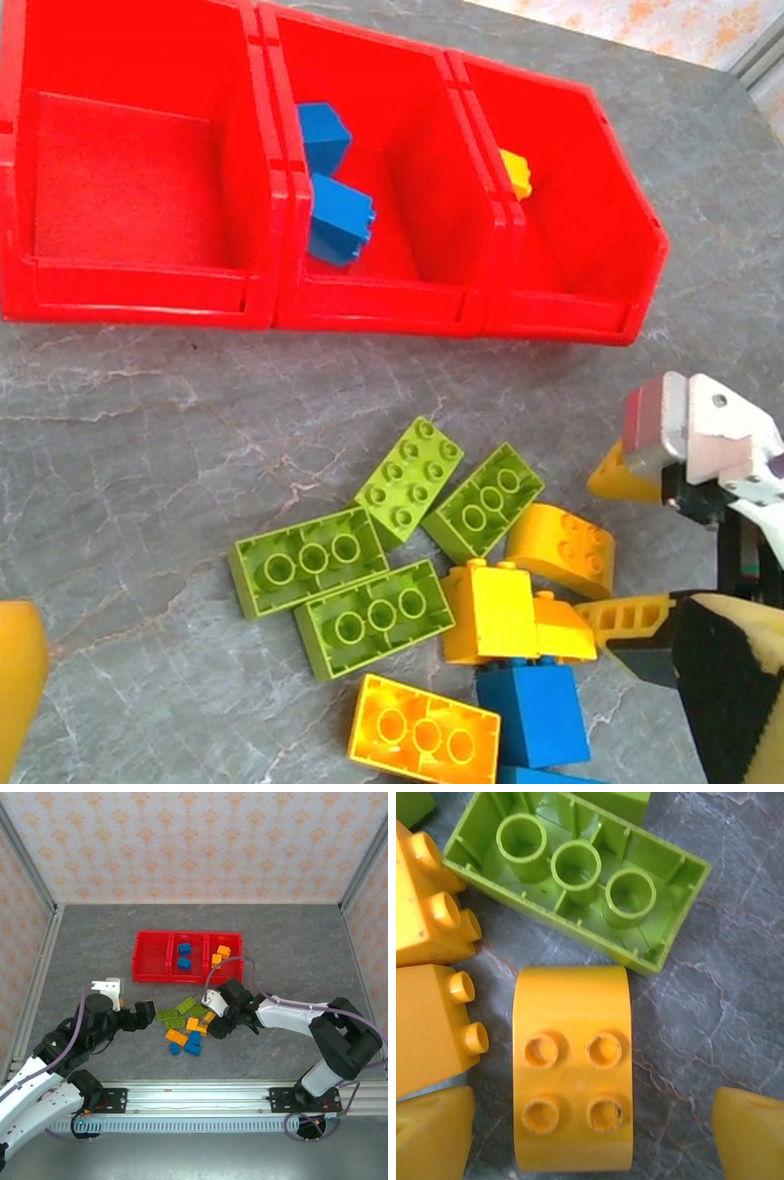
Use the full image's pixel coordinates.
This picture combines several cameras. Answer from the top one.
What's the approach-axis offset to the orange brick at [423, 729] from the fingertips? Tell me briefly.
0.109 m more.

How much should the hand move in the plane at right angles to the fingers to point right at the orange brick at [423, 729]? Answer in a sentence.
Jog 0.029 m right and 0.168 m down.

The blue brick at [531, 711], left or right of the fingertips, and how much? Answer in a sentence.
That's 0.076 m right.

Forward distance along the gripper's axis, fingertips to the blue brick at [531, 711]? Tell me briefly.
About 0.117 m along the axis.

